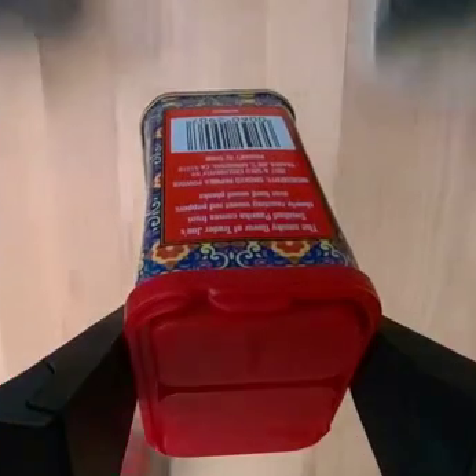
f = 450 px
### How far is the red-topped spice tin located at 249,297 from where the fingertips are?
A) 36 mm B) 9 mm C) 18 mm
A

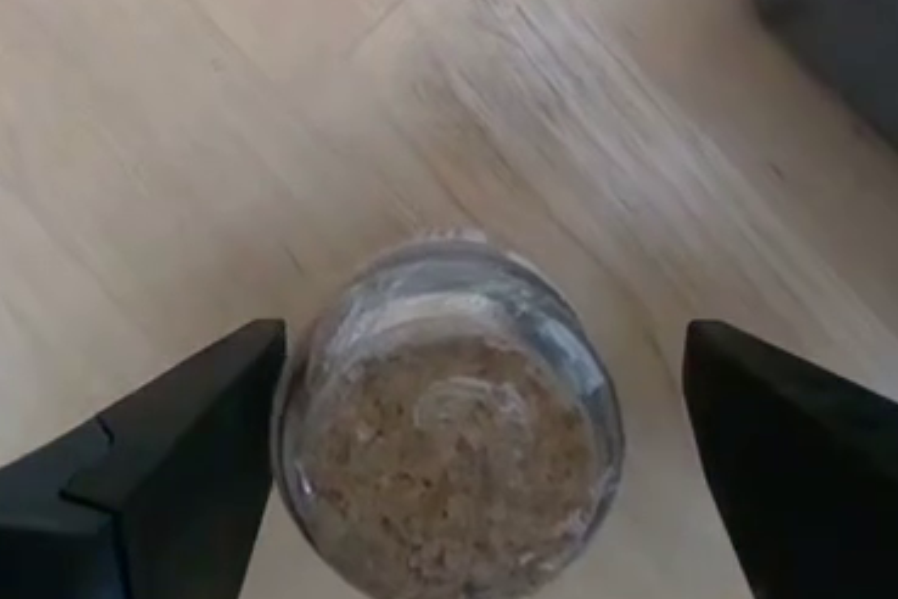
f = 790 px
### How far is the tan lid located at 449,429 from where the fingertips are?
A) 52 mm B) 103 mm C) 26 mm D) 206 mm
C

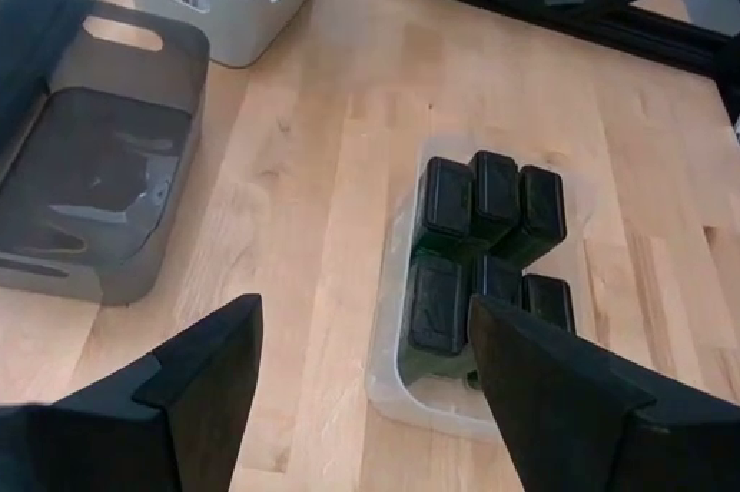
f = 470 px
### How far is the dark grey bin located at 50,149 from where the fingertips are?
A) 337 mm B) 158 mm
A

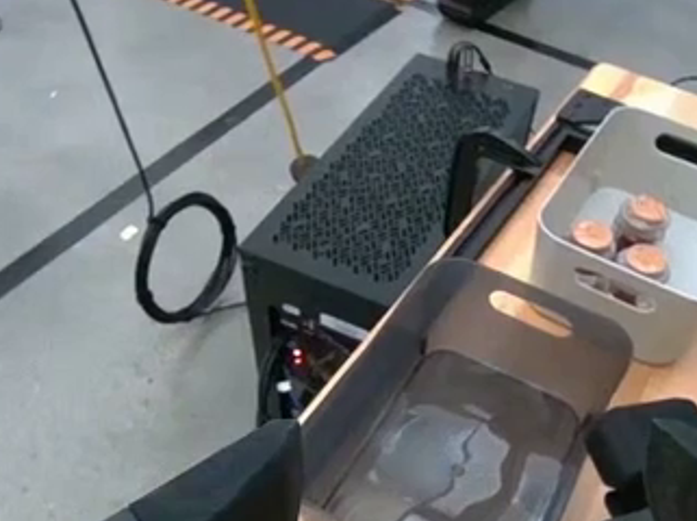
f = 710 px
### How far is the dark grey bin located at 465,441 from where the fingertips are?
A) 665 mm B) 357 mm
B

